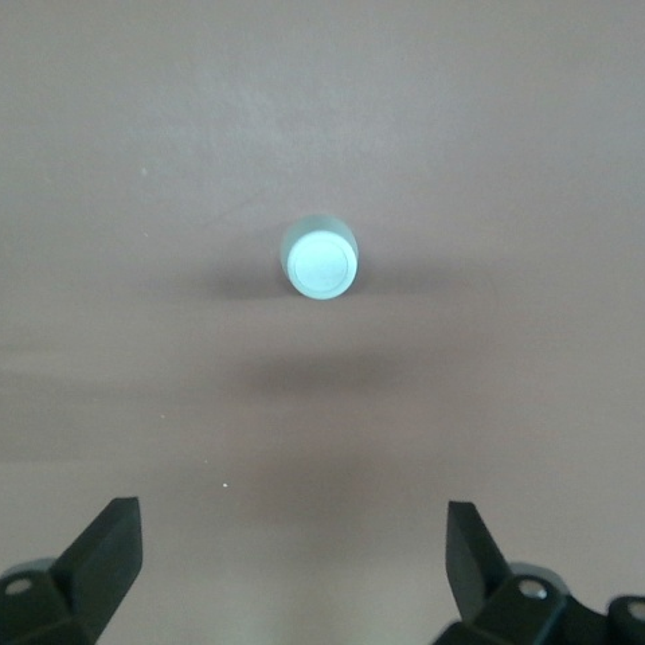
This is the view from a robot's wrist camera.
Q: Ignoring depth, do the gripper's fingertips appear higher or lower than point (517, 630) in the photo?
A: Higher.
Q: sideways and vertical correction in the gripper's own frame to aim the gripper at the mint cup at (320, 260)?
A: Right: 0.002 m, up: 0.081 m.
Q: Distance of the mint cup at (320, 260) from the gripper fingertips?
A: Approx. 0.277 m.
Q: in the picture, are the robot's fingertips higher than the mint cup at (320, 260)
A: No.
